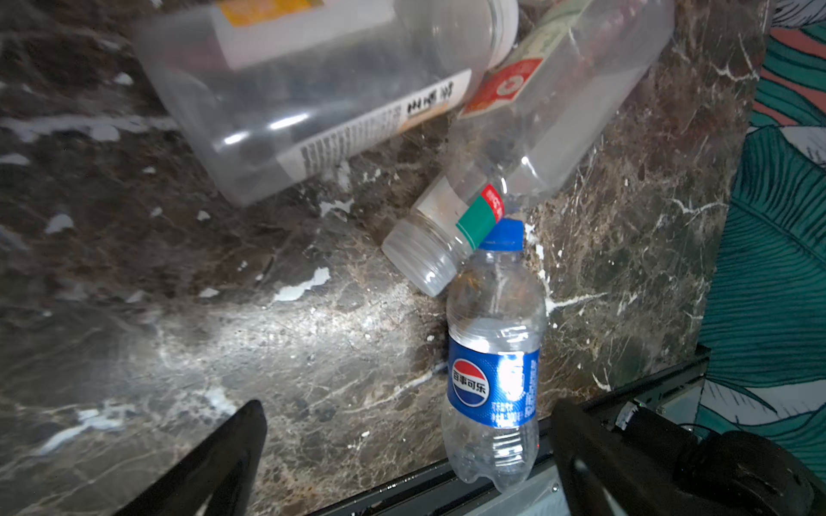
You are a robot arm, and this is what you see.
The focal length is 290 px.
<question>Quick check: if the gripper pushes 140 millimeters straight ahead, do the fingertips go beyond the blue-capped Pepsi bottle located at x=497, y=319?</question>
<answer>yes</answer>
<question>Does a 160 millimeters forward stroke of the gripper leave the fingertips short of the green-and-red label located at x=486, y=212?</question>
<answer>no</answer>
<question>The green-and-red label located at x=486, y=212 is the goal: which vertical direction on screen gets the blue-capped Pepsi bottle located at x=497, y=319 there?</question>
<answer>up</answer>
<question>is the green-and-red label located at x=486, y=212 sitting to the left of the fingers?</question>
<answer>no</answer>
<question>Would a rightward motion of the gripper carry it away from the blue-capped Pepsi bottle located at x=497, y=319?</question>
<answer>no</answer>
